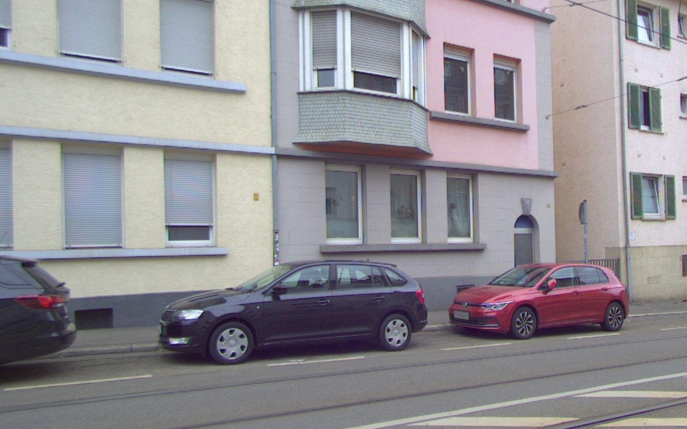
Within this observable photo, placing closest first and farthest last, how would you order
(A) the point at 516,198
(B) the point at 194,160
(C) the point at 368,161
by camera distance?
(B) the point at 194,160 < (C) the point at 368,161 < (A) the point at 516,198

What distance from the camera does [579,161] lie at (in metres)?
17.9

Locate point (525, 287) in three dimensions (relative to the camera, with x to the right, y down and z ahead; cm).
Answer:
(355, 137, 990)

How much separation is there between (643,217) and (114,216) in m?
15.8

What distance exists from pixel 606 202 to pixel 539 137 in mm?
3788

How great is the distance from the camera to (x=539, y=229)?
49.3 ft

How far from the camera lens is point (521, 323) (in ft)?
31.9

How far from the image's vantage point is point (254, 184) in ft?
38.4

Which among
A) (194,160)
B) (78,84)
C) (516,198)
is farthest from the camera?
(516,198)

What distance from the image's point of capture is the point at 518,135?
48.8ft

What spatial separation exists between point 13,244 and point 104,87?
315 centimetres

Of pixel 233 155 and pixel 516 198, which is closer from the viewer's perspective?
pixel 233 155

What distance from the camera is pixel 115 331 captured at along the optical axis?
9134 millimetres

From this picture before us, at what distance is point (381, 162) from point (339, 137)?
1274 mm

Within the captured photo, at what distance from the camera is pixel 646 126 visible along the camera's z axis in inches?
676

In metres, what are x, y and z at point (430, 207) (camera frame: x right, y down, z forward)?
(2.24, -0.17, 13.50)

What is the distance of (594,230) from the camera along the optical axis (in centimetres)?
1717

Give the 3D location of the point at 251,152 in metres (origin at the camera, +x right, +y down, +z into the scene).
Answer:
(-1.92, -1.27, 11.76)

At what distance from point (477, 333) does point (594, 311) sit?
3103 mm

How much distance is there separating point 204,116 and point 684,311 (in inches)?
512

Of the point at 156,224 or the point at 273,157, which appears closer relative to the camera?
the point at 156,224

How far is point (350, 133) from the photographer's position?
1199 cm

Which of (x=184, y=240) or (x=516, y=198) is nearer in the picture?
(x=184, y=240)
